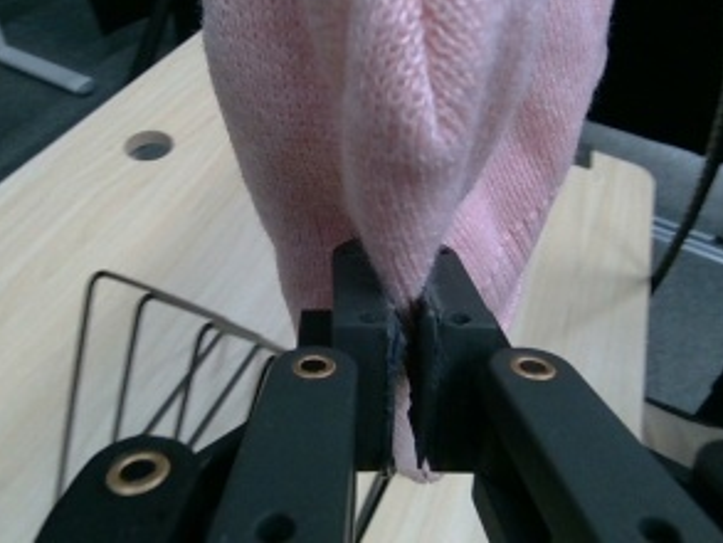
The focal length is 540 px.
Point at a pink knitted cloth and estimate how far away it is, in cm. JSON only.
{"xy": [405, 62], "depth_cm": 7.9}
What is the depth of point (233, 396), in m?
0.40
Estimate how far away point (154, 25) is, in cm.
156.2
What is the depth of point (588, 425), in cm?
6.1
